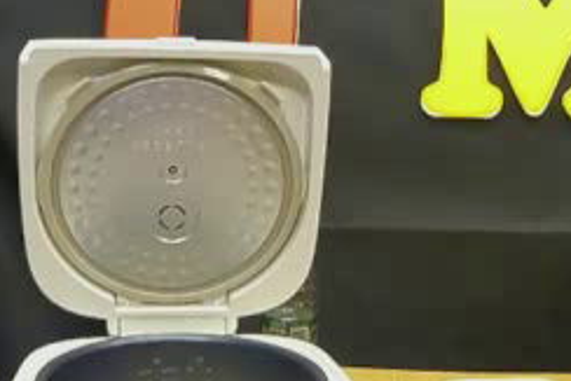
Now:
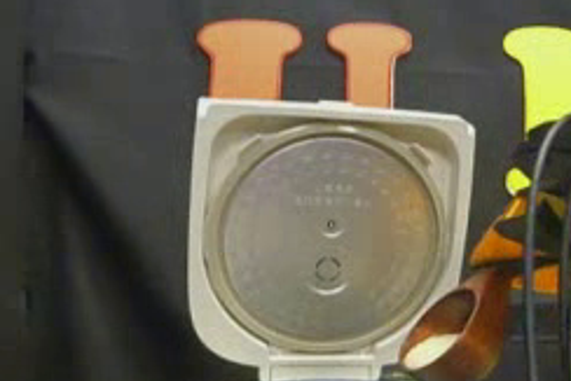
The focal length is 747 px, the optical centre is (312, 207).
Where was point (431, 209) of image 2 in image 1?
[284, 150]
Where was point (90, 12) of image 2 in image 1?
out of view
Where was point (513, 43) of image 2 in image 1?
out of view
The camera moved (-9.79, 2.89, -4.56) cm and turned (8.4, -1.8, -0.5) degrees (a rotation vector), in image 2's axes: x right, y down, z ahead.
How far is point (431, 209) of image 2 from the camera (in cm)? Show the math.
Match in image 1: (284, 150)
Lens distortion: too large to triangulate
Depth by eye ≈ 59.3 cm
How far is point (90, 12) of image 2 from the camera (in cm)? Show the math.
Match in image 1: out of view, so can't triangulate
Depth by eye ≈ 103.8 cm
